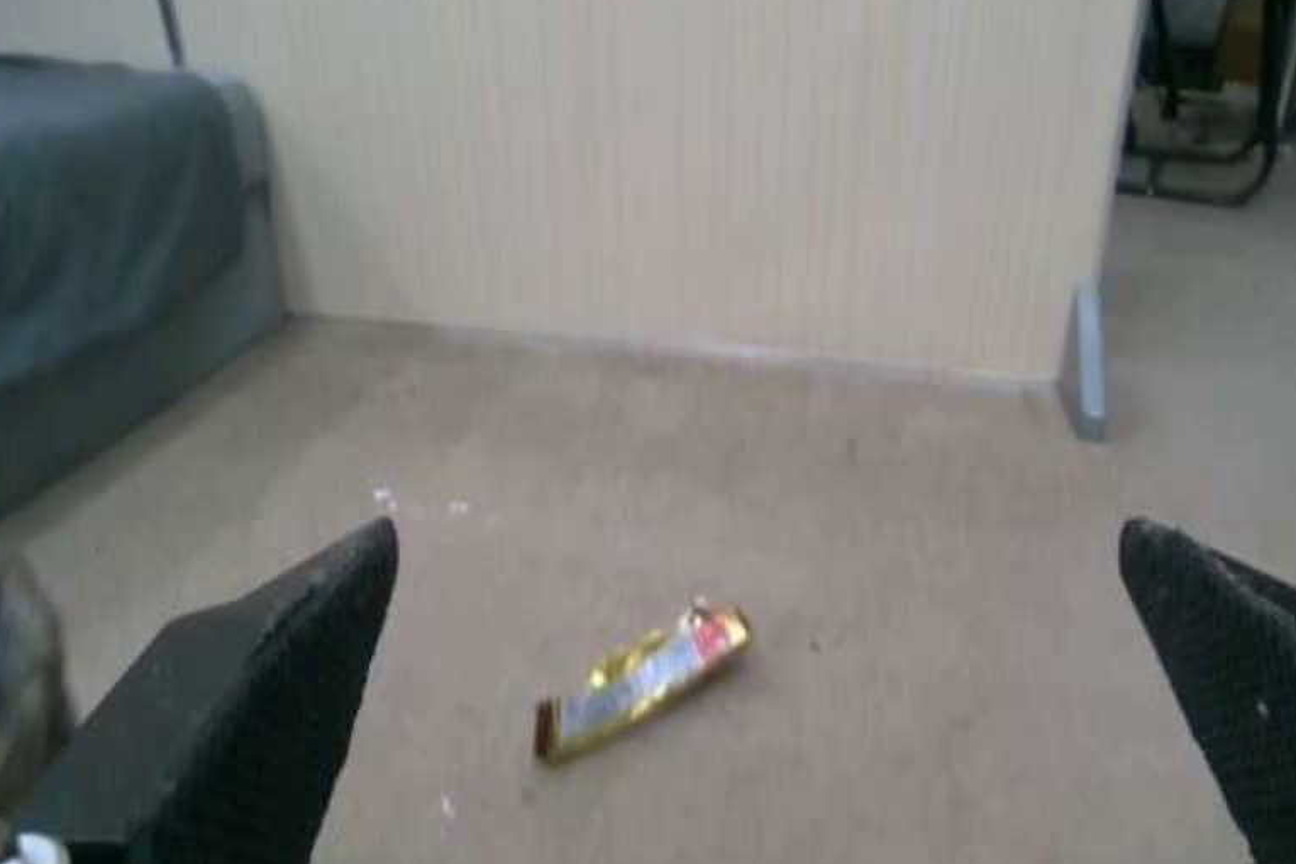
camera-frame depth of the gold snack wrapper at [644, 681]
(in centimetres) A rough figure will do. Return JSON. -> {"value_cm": 68}
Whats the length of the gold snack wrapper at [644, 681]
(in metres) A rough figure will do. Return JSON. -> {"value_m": 0.20}
